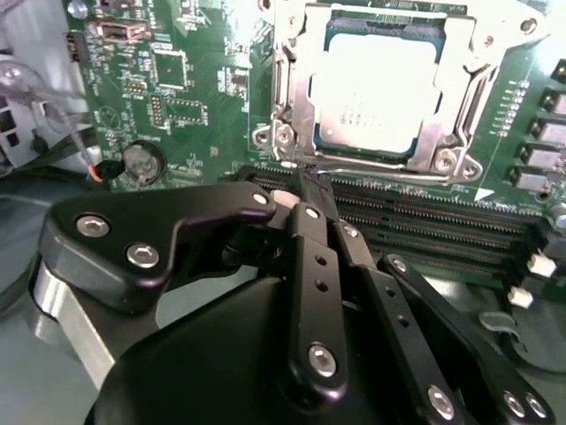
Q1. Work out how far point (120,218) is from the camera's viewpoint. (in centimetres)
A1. Approx. 8 centimetres

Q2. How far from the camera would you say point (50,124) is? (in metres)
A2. Approx. 0.22 metres

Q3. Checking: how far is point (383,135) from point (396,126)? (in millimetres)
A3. Approx. 6 millimetres

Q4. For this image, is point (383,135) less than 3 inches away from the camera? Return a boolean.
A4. False

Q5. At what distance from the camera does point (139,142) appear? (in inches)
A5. Approx. 7 inches

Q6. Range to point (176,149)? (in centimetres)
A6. Approx. 18 centimetres

